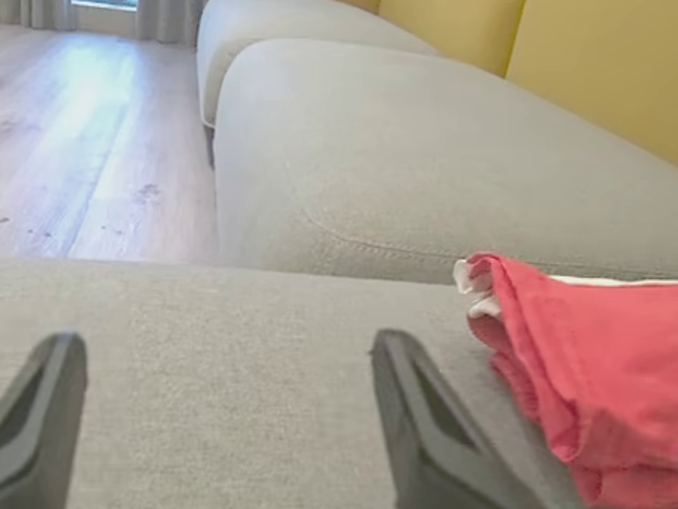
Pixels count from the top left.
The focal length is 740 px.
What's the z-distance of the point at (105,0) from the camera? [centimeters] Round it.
360 cm
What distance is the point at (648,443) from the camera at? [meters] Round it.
0.25 m
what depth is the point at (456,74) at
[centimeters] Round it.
137 cm
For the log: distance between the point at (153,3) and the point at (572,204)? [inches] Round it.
125 in
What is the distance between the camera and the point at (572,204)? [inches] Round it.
29 in
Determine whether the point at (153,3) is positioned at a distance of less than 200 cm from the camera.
no
